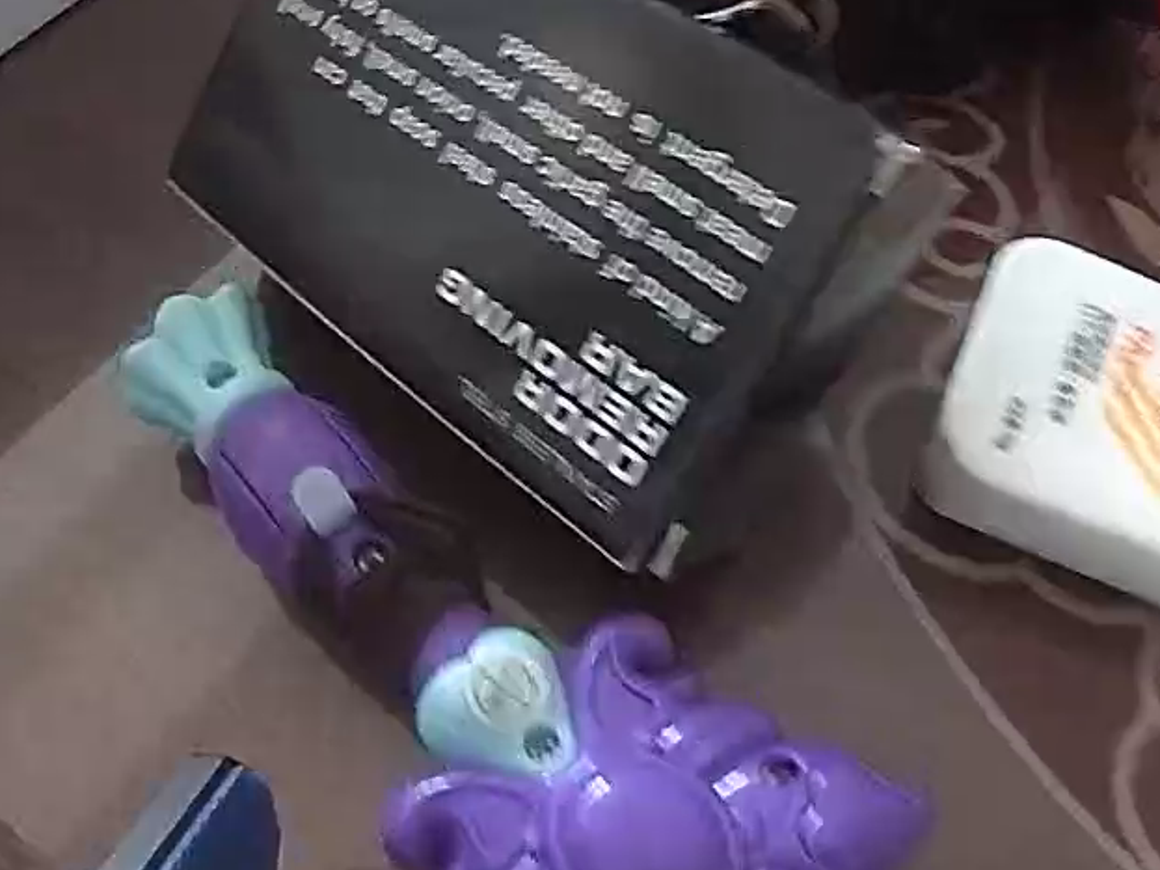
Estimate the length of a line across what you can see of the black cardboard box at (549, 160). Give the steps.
Real size: about 5.8 cm
Edges: (392, 384), (662, 2)
Size in the image = sqrt((662 - 392)^2 + (384 - 2)^2) = 468 px
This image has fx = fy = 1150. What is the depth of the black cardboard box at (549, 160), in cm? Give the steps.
Depth = focal length * real size / size in the image = 1150 * 5.8 / 468 = 14.3 cm
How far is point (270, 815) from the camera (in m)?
0.108
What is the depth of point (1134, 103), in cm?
21.8
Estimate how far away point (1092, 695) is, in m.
0.152
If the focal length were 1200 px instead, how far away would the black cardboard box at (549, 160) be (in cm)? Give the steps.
Depth = focal length * real size / size in the image = 1200 * 5.8 / 468 = 14.9 cm
